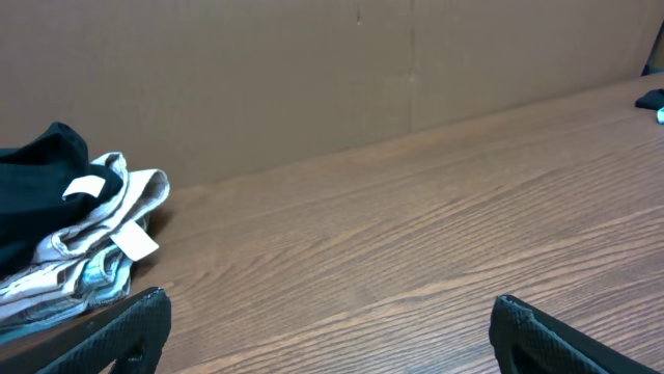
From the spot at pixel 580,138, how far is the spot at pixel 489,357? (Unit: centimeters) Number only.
47.2
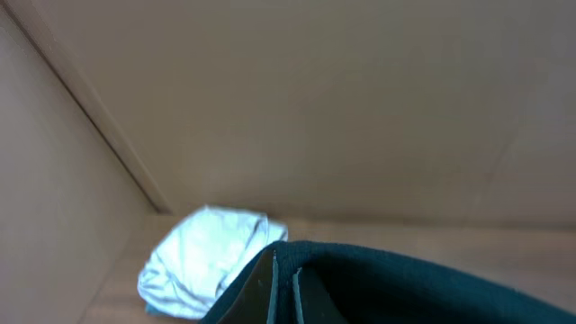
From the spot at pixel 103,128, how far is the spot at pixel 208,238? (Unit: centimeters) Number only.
34.7
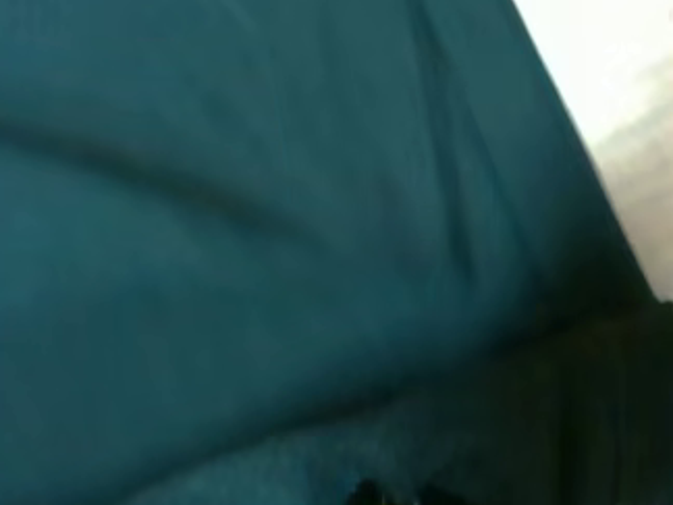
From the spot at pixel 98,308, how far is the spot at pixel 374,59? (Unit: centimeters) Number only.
9.8
